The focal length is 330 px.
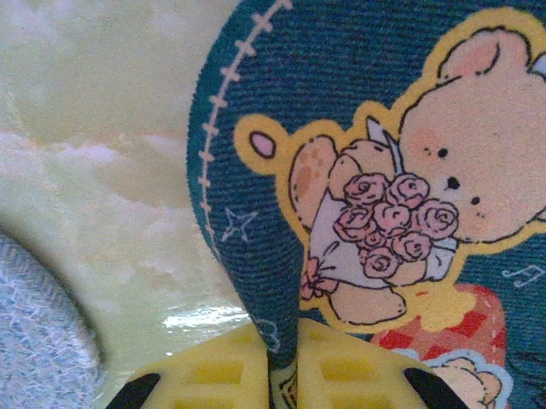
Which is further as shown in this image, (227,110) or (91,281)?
(91,281)

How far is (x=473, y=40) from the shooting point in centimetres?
6.7

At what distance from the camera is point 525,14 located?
6.5cm

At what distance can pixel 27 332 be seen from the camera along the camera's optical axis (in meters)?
0.101

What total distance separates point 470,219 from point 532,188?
0.016 meters

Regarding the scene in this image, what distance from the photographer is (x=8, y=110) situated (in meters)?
0.080

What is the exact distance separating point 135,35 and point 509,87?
8.1 cm

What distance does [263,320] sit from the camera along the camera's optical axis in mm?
74

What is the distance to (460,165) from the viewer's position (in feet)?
0.248

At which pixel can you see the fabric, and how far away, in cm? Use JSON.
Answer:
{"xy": [358, 171], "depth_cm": 7.6}

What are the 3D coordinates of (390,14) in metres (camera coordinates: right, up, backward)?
(0.023, 0.037, -0.065)

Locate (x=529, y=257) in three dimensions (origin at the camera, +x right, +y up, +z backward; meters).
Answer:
(0.065, -0.013, -0.084)

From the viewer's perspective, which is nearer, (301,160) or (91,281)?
(301,160)

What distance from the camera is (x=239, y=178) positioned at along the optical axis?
0.233ft

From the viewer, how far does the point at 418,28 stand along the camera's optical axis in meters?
0.066

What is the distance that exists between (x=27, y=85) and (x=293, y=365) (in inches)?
3.54

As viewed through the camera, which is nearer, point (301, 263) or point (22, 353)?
point (301, 263)

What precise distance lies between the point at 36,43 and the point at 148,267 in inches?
2.41
